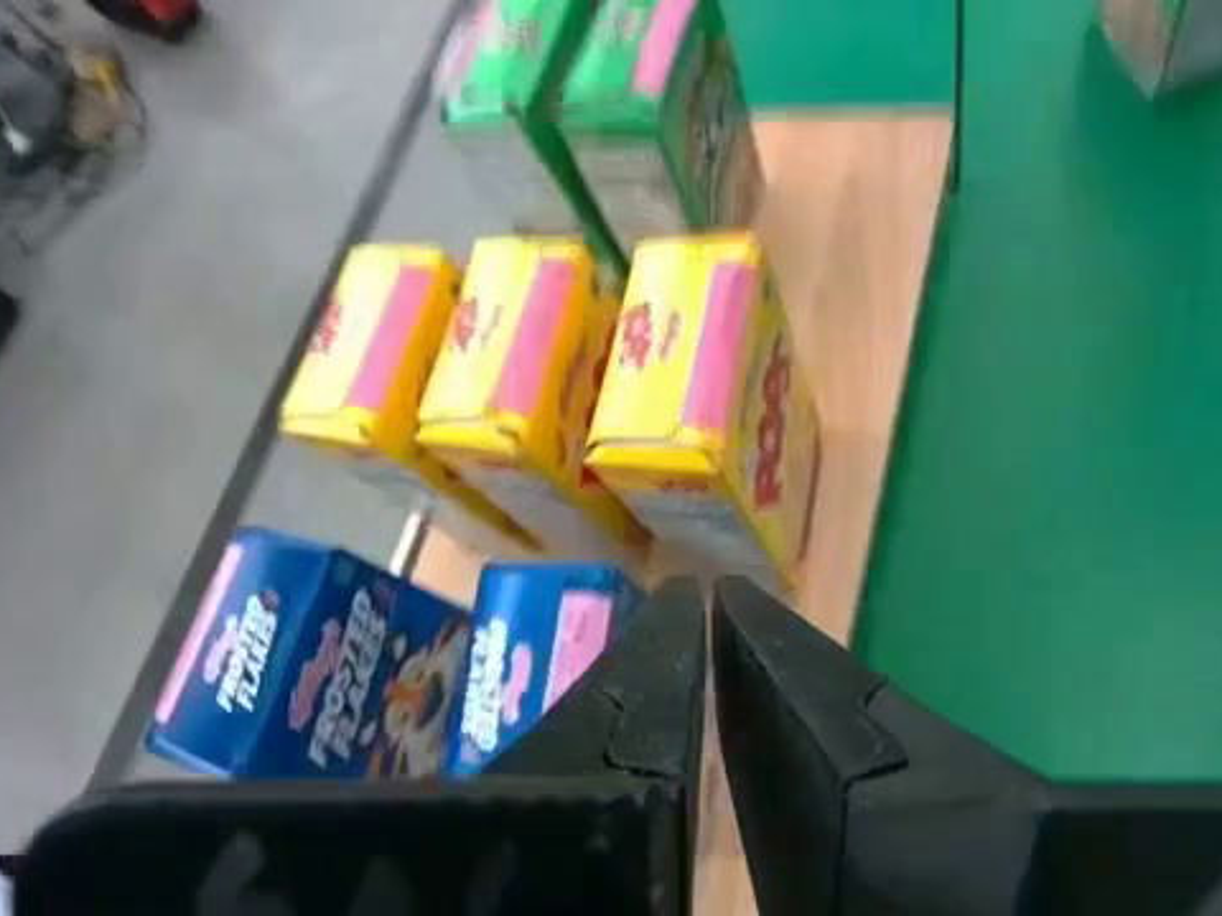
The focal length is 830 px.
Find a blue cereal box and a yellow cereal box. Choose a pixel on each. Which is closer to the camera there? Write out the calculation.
Blue cereal box: at (314, 683), depth ≈ 24.6 cm
Yellow cereal box: at (706, 433), depth ≈ 21.9 cm
Compare the depths: 21.9 < 24.6
Answer: yellow cereal box
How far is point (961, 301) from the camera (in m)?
0.39
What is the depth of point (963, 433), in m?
0.37
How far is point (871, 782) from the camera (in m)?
0.06
